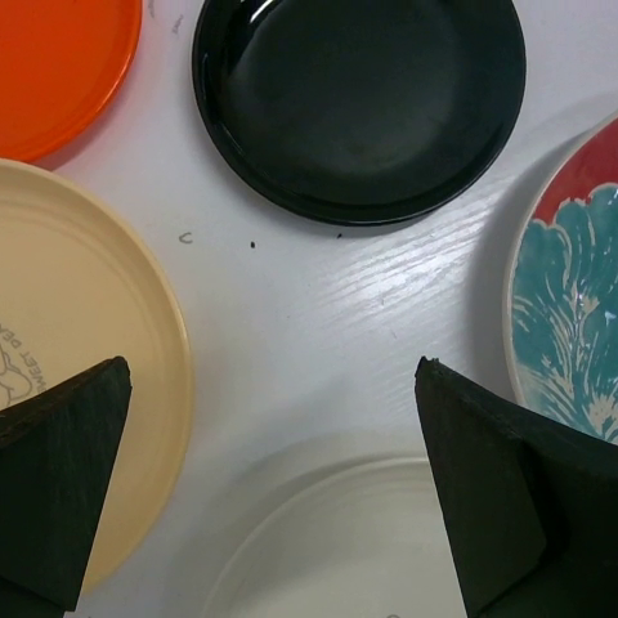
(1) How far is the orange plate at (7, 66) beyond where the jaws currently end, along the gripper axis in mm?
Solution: approx. 163 mm
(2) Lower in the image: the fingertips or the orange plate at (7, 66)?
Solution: the fingertips
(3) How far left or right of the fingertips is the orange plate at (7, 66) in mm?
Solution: left by 129 mm
